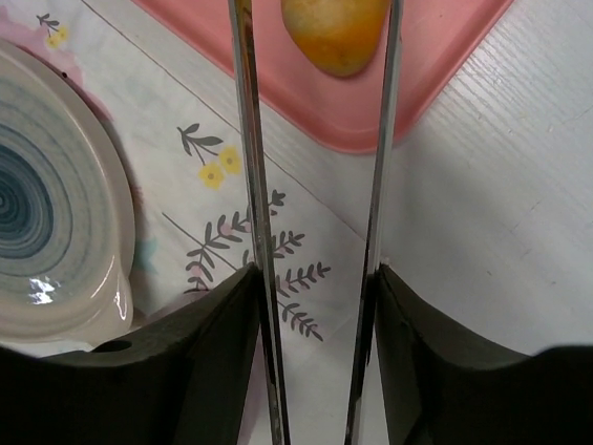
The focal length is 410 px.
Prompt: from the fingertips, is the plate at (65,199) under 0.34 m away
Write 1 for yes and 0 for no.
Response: 1

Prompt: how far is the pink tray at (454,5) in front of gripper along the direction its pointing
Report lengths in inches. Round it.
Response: 4 in.

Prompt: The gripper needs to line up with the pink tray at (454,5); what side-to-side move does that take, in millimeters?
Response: Right: 59 mm.

